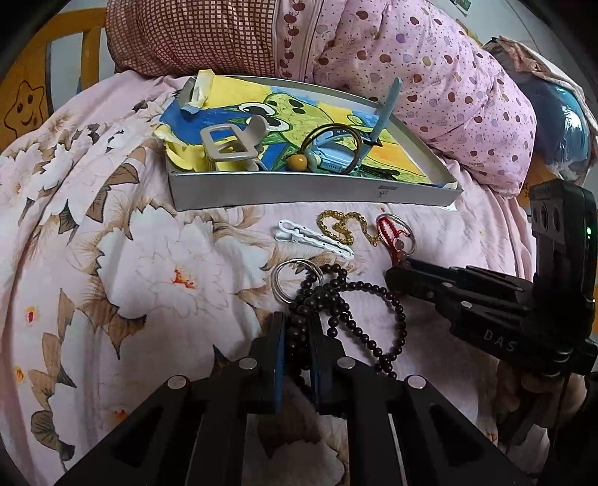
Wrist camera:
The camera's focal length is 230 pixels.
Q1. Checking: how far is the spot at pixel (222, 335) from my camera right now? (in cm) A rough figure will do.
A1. 11

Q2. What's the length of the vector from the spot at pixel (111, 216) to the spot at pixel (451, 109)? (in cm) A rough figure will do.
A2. 51

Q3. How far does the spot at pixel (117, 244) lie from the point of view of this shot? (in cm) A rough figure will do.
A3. 10

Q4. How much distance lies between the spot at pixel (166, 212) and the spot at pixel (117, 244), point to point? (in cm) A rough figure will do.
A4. 5

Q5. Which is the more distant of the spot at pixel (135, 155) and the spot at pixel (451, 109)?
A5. spot at pixel (451, 109)

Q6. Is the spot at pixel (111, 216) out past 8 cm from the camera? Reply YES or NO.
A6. YES.

